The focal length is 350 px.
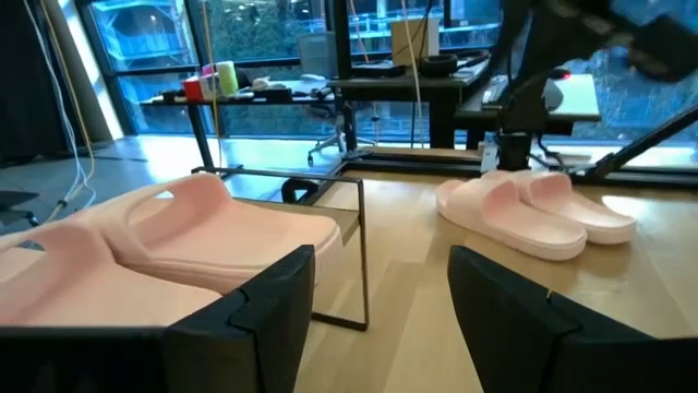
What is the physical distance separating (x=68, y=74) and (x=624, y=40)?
15.884 feet

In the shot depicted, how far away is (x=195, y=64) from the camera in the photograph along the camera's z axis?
12.298 ft

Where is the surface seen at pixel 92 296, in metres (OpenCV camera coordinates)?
(-0.166, 0.062, 0.223)

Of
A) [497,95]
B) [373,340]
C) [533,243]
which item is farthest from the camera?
[497,95]

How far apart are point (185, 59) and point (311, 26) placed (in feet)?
4.901

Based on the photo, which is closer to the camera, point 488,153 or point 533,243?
point 533,243

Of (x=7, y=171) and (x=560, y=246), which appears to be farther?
(x=7, y=171)

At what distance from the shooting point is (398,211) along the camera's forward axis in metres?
0.643

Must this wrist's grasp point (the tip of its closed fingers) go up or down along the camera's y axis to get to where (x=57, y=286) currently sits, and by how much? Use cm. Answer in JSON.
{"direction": "down", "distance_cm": 3.9}

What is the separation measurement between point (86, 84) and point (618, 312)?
4.912m

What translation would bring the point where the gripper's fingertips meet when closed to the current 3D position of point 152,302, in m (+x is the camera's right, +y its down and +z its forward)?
(-0.129, 0.042, 0.099)

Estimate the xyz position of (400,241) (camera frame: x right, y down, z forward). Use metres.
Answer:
(0.076, 0.065, 0.555)

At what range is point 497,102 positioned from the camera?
38.42 inches

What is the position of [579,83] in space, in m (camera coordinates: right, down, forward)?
(0.733, -0.376, 1.127)

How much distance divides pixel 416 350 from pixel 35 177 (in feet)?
15.336

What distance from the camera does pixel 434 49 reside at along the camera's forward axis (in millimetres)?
1160

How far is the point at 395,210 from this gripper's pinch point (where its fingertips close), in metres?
0.543

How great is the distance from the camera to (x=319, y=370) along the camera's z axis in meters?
0.354

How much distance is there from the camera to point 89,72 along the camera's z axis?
12.605 ft

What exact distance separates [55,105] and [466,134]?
4.264 m

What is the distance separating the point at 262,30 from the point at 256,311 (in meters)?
3.801

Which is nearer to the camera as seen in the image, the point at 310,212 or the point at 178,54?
the point at 310,212

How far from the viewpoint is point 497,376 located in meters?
0.079

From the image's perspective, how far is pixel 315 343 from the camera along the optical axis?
1.266ft

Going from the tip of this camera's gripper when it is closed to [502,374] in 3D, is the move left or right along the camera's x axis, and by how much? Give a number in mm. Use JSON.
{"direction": "right", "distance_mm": 23}

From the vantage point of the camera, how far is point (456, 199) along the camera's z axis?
1.869 ft

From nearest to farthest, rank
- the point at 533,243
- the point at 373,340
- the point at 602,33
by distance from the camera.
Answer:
the point at 602,33, the point at 373,340, the point at 533,243
